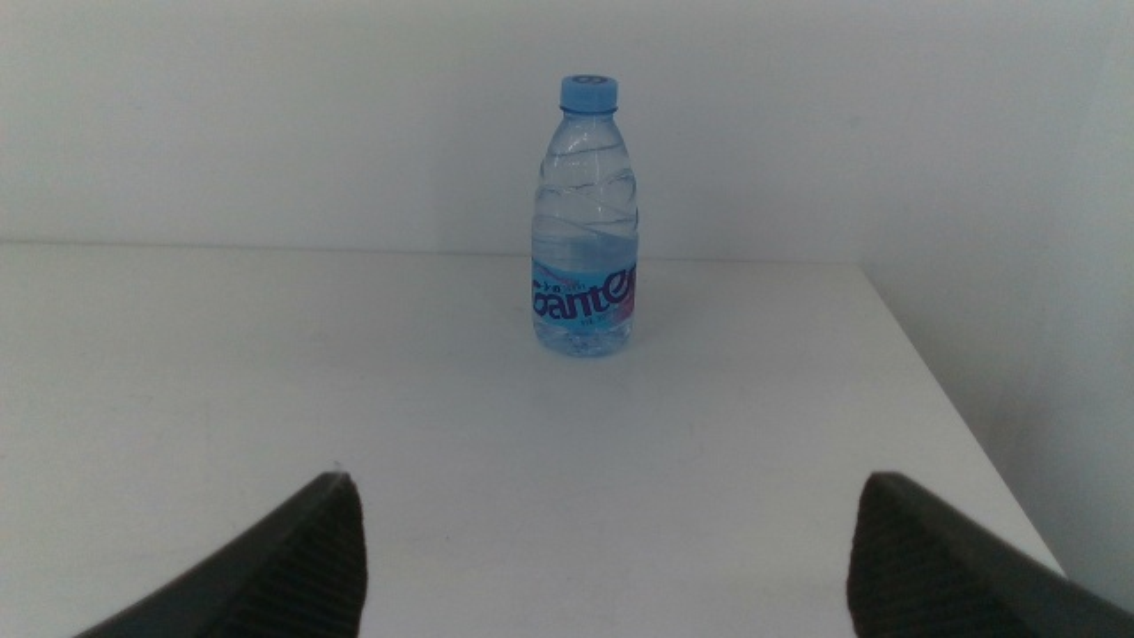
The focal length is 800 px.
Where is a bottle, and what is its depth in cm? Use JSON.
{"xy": [585, 220], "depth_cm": 47.5}
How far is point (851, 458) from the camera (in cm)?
42.6
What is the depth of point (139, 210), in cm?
64.3
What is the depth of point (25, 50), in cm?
58.3
